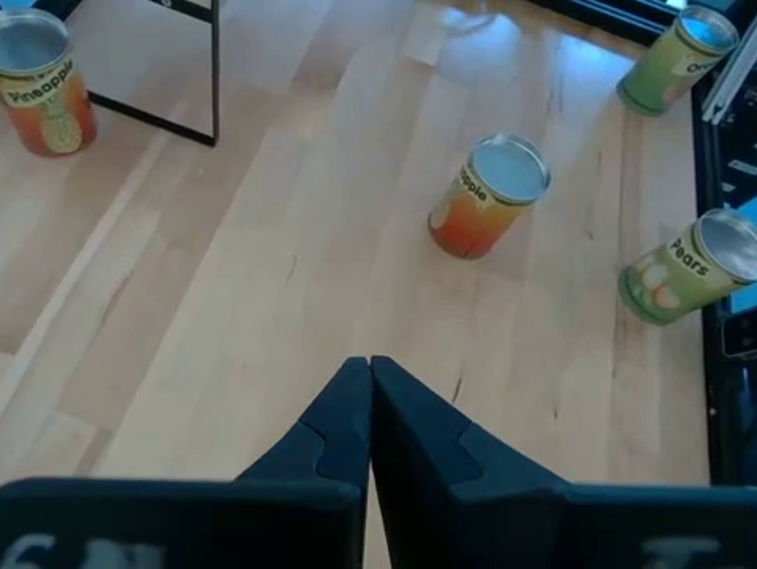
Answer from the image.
### What's the physical length of the orange can at pixel [504, 178]? Report lengths in mm. Answer in a sentence.
The true length of the orange can at pixel [504, 178], not its pixel size, is 115 mm.

### Need depth of the green-labelled can at pixel [718, 259] from the camera. Report lengths in mm. Answer in a sentence.
The scene depth at the green-labelled can at pixel [718, 259] is 409 mm.

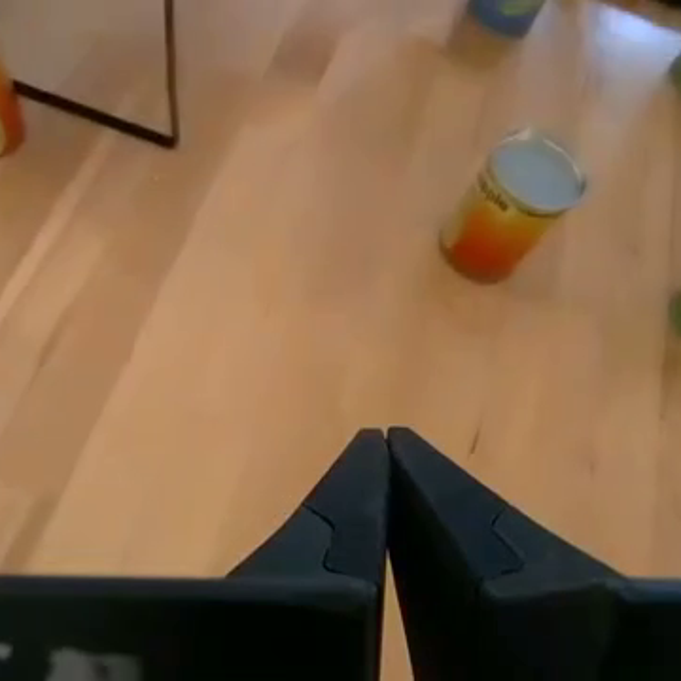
### Need depth of the orange can at pixel [528, 188] from the camera. Report lengths in mm. Answer in a sentence.
The scene depth at the orange can at pixel [528, 188] is 395 mm.

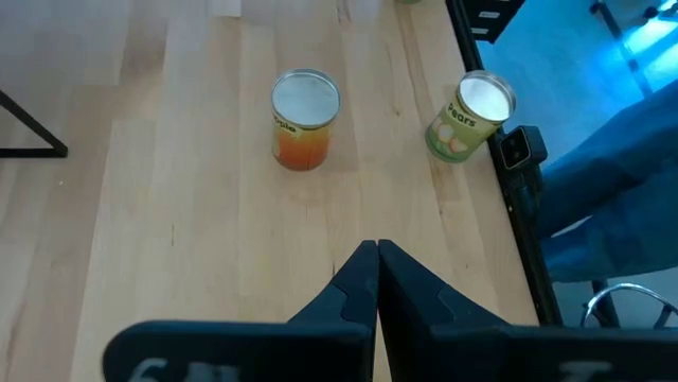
### Need depth of the orange can at pixel [304, 94] from the camera. Report lengths in mm. Answer in a sentence.
The scene depth at the orange can at pixel [304, 94] is 333 mm.

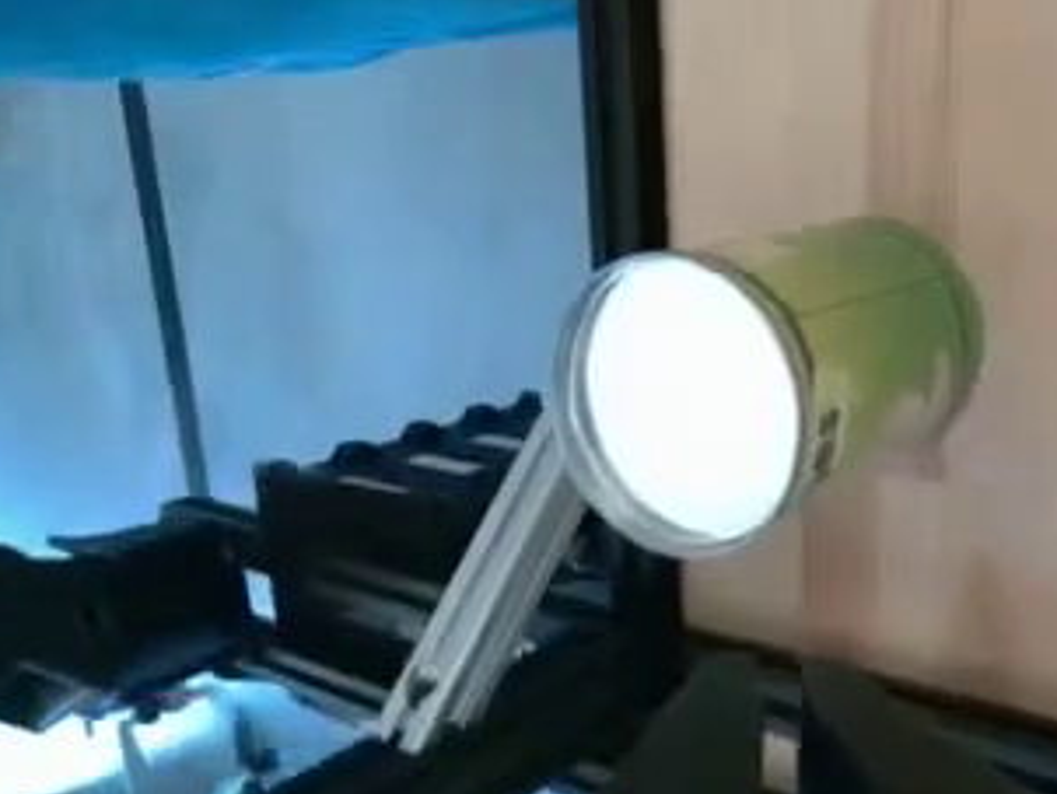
### Need depth of the can at pixel [771, 355] from the camera. Report lengths in mm. Answer in a sentence.
The scene depth at the can at pixel [771, 355] is 231 mm.

